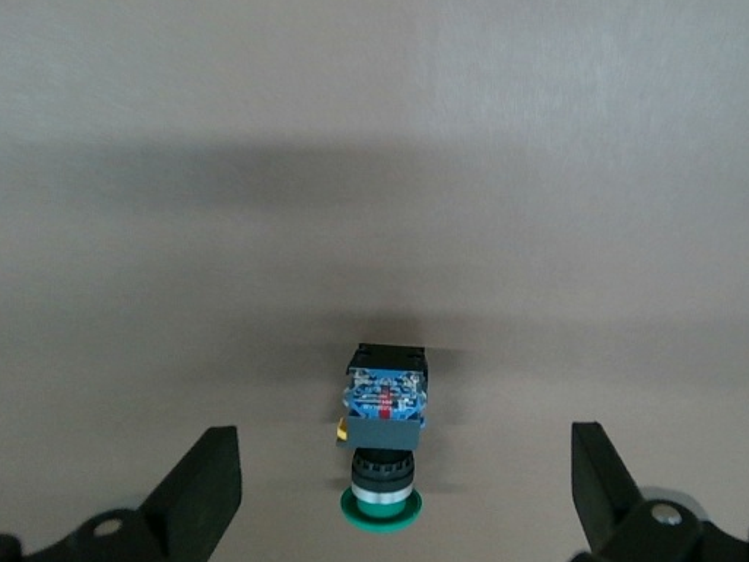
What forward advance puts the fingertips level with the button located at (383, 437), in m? 0.071 meters
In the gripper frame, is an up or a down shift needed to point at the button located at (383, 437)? down
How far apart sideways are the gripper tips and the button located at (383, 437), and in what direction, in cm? 1.4 centimeters to the left
